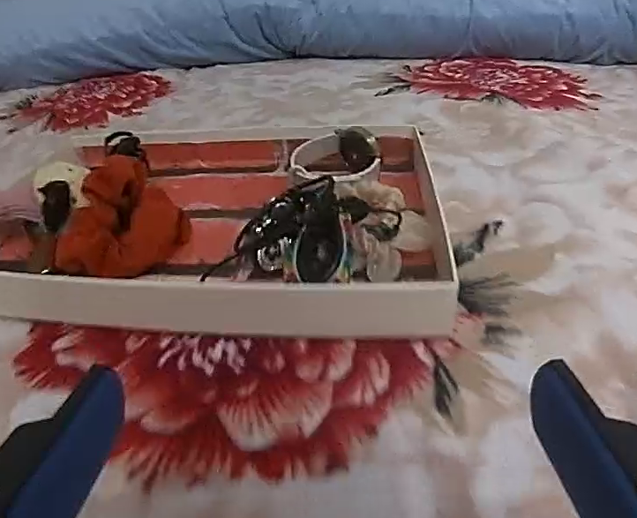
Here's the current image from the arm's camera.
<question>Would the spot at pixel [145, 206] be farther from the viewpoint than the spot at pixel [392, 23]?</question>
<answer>Nope</answer>
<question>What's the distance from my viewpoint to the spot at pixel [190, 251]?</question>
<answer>358 mm</answer>
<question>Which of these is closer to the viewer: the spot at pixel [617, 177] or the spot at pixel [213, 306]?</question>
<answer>The spot at pixel [213, 306]</answer>
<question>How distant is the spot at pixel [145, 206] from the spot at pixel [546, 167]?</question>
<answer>323 mm</answer>
